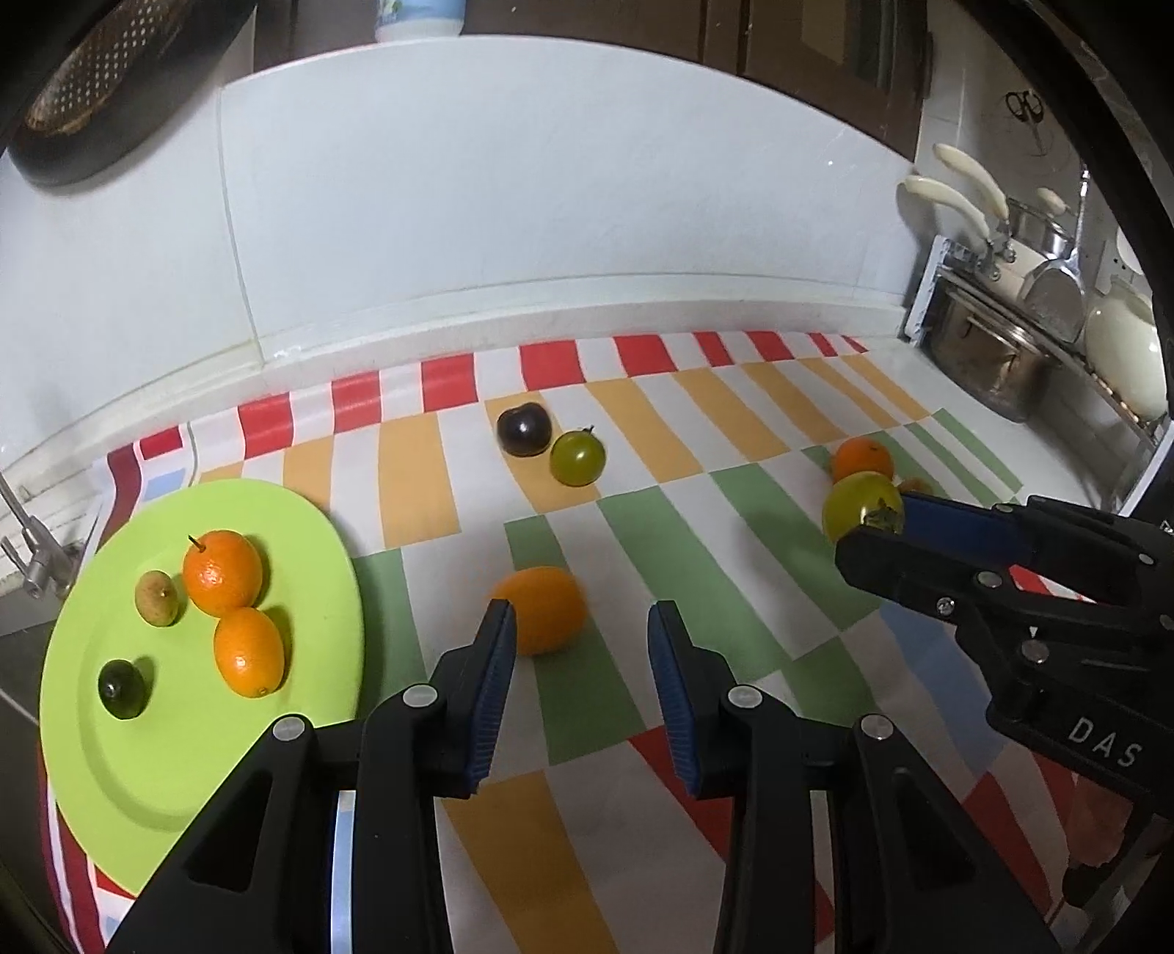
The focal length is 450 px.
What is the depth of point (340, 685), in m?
0.133
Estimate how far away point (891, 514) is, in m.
0.111
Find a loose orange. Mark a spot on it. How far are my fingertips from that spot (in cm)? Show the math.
Where the fingertips would meet: pixel (581, 616), depth ≈ 13.1 cm
Loose orange: pixel (544, 610), depth ≈ 15.2 cm
Ahead = object depth − fingertip depth = 15.2 − 13.1 = 2.1 cm
Right of the fingertips ≈ -1.3 cm
Down from the fingertips ≈ 0.4 cm
Straight-line distance = √(ahead² + right² + down²) = √(2.1² + (-1.3)² + 0.4²) = 2.5 cm
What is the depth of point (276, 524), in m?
0.183
